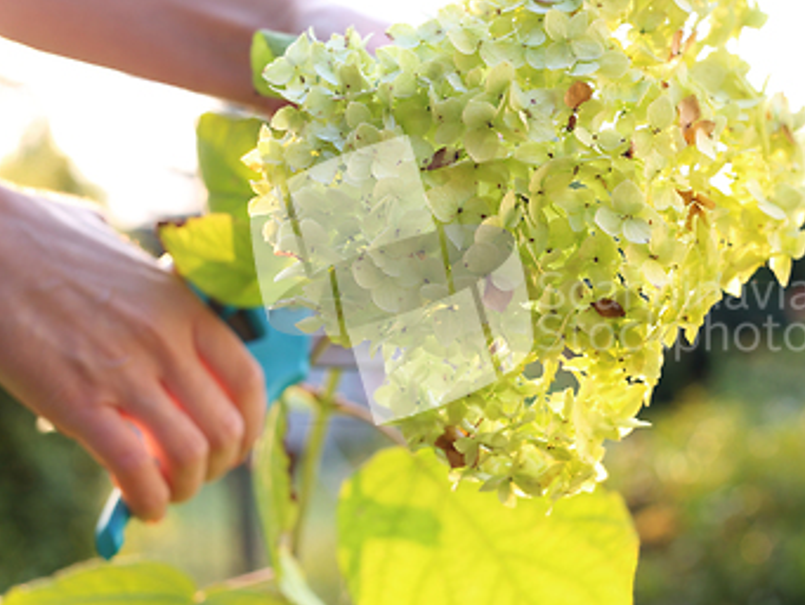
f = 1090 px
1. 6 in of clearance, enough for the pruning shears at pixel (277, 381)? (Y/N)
Y
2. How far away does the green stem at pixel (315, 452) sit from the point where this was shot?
The depth of the green stem at pixel (315, 452) is 20.3 in.
